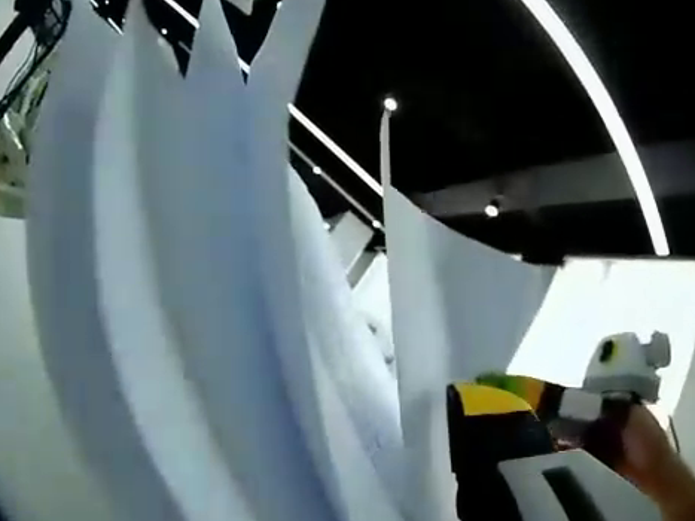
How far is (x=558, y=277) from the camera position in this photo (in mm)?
2943

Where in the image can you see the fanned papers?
(195, 326)

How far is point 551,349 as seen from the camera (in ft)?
8.330

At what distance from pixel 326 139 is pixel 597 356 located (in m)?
4.394

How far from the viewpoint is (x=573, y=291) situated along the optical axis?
2673 millimetres

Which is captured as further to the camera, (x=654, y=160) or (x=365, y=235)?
(x=365, y=235)

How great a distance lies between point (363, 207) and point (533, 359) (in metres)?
4.232

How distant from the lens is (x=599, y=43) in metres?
1.078

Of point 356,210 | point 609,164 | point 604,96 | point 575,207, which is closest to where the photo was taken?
point 604,96

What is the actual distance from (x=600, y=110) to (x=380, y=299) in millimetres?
1985

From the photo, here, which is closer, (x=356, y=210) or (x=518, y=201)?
(x=518, y=201)

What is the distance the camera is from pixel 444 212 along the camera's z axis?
4.255 m

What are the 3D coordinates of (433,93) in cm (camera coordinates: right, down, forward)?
(75.1, -153.8, 251.3)

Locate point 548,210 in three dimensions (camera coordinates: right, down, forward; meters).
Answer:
(2.070, -0.500, 2.752)

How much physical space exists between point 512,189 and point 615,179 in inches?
46.35

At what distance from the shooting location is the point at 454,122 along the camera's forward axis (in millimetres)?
2673

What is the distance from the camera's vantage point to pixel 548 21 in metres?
1.051

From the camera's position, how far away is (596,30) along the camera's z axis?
1.015 meters
